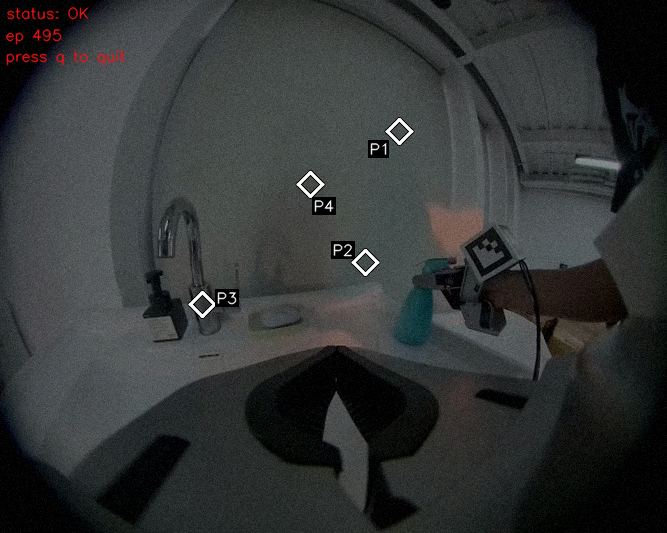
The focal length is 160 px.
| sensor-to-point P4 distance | 50.1 centimeters. |
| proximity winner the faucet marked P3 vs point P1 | The faucet marked P3. |
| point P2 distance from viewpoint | 67.0 centimeters. |
